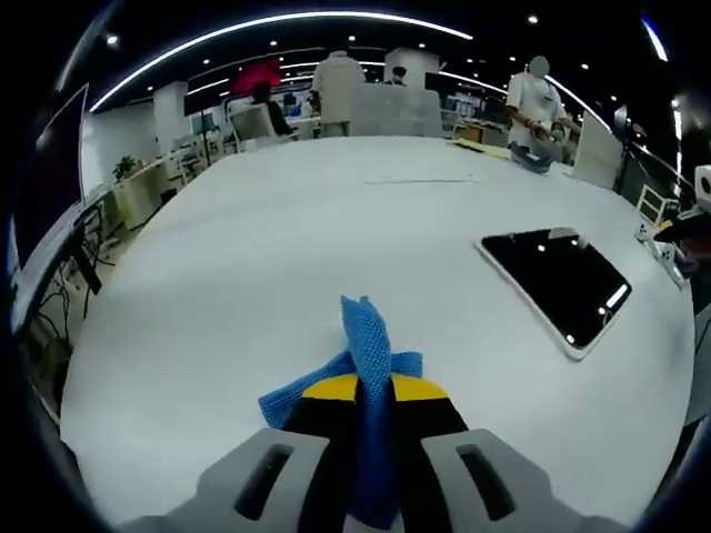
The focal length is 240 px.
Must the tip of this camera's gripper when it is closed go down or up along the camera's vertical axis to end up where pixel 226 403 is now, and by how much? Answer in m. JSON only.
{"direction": "down", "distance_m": 0.032}

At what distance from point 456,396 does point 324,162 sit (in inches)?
20.67

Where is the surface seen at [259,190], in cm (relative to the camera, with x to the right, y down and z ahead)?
(-19.8, -14.8, 37.6)

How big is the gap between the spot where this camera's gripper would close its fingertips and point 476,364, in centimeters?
7.4

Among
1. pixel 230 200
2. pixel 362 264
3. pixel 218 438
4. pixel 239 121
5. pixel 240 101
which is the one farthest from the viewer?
pixel 240 101

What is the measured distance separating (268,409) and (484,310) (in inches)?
6.54

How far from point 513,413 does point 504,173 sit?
603mm

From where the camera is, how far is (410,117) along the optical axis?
89.5 centimetres

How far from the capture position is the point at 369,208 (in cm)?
30.2

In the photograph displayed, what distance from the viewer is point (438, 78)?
2744 millimetres

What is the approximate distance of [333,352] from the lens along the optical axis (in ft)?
0.474

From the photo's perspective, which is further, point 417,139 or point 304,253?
point 417,139

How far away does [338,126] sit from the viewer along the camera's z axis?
195.7 centimetres

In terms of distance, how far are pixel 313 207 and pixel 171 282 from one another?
209 millimetres

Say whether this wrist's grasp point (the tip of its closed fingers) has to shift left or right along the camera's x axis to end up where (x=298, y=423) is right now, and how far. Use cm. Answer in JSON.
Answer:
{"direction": "left", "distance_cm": 2.1}

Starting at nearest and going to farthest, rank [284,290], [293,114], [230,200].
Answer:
1. [284,290]
2. [230,200]
3. [293,114]

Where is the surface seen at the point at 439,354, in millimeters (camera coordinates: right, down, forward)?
(46, 54, 142)

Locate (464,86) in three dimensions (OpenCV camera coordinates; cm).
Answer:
(241.0, -464.7, 412.0)

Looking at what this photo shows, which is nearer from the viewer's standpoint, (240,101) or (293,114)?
(240,101)

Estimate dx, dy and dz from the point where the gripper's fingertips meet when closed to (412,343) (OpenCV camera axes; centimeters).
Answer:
(3.2, -0.3, 2.5)

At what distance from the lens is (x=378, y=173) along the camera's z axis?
422 mm

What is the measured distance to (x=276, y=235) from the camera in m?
0.253

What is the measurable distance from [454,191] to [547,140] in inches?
57.30

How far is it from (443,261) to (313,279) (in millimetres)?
121

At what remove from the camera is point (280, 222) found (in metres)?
0.276

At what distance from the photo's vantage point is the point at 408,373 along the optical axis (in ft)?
0.401

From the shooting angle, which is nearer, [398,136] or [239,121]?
[398,136]
